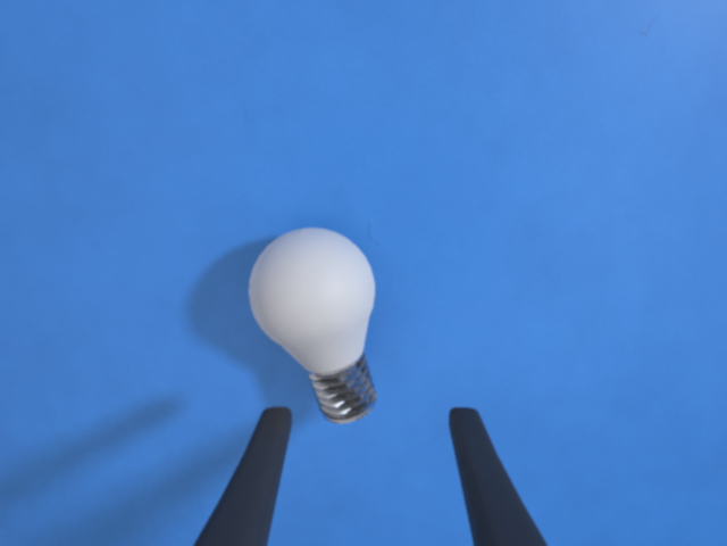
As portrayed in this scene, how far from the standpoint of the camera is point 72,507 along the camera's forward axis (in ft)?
0.591

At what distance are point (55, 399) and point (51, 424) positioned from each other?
0.033ft

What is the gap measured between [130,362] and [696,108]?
17.7 centimetres

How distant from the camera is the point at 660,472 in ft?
0.574

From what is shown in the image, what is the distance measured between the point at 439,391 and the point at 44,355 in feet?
0.406

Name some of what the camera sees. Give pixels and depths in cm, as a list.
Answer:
- bulb (319, 314): 11.9 cm

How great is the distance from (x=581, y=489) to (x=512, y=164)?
0.117 meters

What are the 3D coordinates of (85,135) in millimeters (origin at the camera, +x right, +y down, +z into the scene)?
(-74, -36, 136)

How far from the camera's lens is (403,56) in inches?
5.08

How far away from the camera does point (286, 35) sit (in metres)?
0.127

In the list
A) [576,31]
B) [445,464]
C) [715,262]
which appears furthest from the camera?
[445,464]

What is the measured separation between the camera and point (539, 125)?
0.135 m

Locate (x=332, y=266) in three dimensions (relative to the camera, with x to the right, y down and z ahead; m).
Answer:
(-0.007, -0.001, 0.120)

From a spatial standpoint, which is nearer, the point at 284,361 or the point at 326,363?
the point at 326,363

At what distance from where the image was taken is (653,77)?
0.131m

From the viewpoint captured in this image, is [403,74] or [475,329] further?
[475,329]

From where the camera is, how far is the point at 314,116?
13.4 centimetres

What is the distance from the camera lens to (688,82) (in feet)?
0.431
